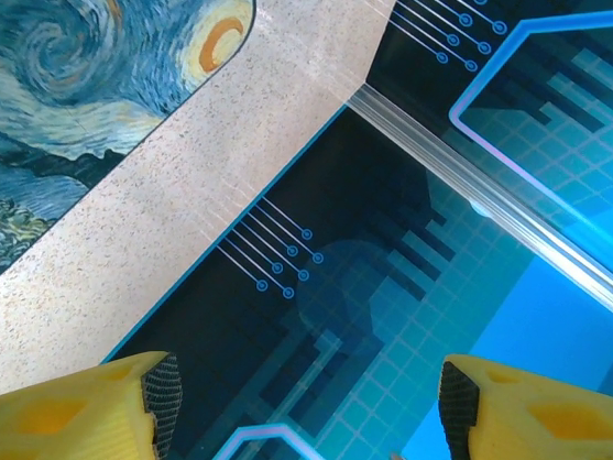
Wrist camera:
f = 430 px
the surface at [183, 434] camera distance ... 62.4 centimetres
the surface at [266, 55] camera distance ... 34.7 centimetres
the surface at [531, 264] camera distance ... 72.5 centimetres
the surface at [556, 405] camera distance ... 6.9 centimetres
the surface at [20, 267] camera distance ... 26.8 centimetres
